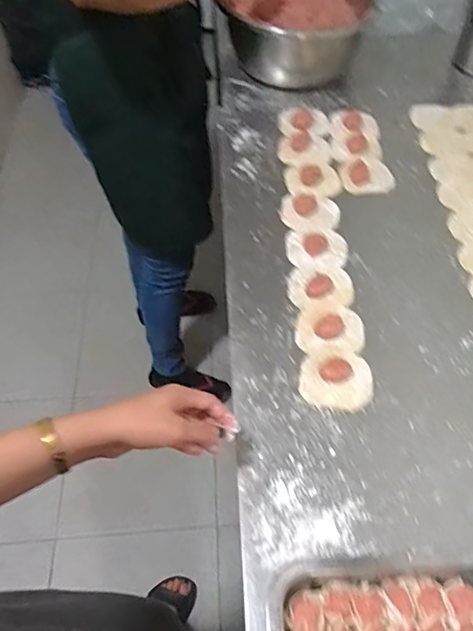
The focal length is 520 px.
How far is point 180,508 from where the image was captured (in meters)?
1.302

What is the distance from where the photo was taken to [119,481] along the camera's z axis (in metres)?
1.303

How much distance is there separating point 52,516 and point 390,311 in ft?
3.308

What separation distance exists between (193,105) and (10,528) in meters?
1.039

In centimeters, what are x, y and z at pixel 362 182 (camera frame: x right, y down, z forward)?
(20.0, -20.9, 83.2)

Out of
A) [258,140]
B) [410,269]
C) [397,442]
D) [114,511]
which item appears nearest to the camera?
[397,442]

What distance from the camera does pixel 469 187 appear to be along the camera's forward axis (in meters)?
0.824

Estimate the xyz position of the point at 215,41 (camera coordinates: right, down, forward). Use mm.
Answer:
(-34, -481, 969)

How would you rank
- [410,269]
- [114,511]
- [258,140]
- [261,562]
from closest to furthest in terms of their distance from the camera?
1. [261,562]
2. [410,269]
3. [258,140]
4. [114,511]

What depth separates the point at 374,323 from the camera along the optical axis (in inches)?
26.17

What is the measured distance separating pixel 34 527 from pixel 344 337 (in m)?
0.997

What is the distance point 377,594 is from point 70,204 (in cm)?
181.5

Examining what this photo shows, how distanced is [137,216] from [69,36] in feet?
1.081

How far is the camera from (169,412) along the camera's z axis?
0.456 meters

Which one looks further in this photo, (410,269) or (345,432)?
(410,269)

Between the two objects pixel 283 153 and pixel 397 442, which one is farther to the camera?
pixel 283 153

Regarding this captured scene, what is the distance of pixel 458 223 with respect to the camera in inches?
30.43

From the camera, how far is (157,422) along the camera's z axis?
1.474 ft

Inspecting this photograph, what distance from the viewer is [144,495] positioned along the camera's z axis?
1304 millimetres

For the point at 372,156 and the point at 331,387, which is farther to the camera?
the point at 372,156

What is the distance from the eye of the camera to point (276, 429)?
1.916ft

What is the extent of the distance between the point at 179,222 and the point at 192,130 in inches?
7.27

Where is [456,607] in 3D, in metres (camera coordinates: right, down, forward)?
(0.198, 0.263, 0.439)
